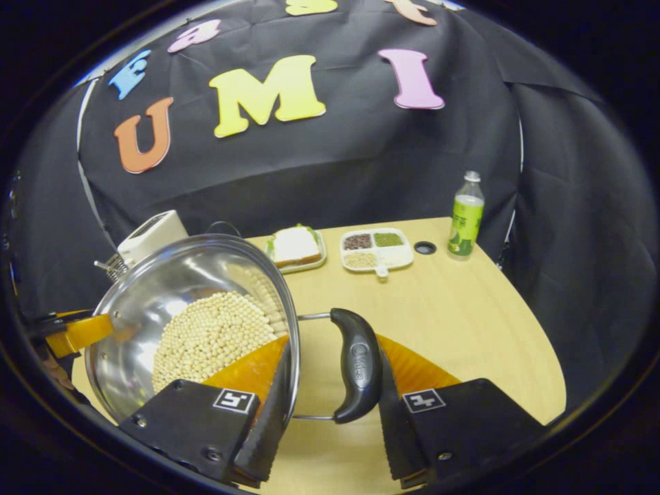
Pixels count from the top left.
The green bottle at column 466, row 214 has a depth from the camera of 37.7 cm.
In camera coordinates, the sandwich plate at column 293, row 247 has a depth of 51.9 cm.
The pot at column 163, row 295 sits 21.2 cm from the camera.
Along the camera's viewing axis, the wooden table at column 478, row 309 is 32.0 cm out.
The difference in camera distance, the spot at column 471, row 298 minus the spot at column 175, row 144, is -21.6 cm.
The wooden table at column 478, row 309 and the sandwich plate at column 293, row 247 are 42.1 cm apart.
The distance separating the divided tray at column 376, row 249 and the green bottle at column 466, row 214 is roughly 22.1 cm.
